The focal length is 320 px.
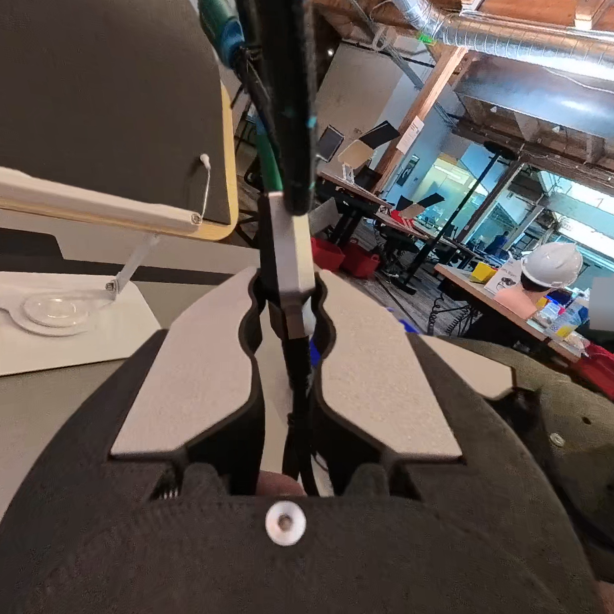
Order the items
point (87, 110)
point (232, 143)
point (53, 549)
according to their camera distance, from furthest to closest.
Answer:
point (232, 143) > point (87, 110) > point (53, 549)

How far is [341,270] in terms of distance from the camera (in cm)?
371.4

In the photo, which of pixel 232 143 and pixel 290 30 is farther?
pixel 232 143

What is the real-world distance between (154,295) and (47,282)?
0.440 ft

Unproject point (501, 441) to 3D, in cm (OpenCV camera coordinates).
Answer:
(3.8, 2.7, 6.8)

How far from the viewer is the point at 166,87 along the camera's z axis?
351 mm

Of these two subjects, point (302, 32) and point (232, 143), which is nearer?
point (302, 32)

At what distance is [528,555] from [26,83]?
0.40m

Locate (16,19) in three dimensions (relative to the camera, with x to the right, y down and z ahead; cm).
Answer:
(-24.4, -24.1, 24.9)

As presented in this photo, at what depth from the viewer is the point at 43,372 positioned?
304 millimetres

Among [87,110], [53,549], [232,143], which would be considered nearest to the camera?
[53,549]

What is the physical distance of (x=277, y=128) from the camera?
6.8 cm

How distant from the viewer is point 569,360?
1562 millimetres

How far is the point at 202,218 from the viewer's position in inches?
13.62

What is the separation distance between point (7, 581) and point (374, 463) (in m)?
0.06

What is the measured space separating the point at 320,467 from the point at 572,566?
1.193 feet

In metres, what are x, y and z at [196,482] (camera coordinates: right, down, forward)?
(-0.020, 0.031, 0.057)

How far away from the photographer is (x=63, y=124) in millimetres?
265

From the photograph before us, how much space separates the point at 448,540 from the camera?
0.162 feet

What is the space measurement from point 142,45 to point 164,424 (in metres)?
0.44

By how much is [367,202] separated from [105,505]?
3.26m

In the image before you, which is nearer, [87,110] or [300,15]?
[300,15]

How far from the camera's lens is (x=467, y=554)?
0.05 m
